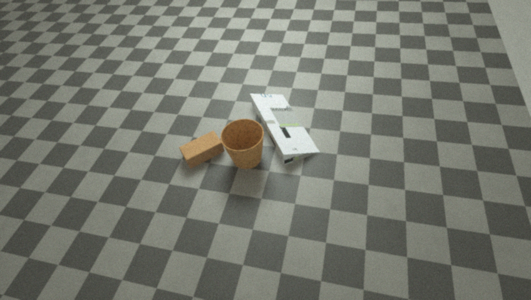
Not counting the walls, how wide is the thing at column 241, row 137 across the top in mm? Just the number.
61
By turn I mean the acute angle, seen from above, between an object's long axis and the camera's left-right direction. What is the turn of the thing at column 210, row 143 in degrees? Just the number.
31
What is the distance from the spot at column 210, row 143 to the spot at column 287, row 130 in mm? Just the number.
126
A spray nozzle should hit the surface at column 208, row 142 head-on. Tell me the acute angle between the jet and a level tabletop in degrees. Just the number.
90
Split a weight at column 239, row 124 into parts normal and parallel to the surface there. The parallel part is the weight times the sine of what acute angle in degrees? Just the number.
83
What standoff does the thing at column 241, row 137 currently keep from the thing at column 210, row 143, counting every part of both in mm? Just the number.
14
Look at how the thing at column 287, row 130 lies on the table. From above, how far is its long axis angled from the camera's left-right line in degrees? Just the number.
69
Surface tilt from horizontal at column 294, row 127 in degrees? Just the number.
24
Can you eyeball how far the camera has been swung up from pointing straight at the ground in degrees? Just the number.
40
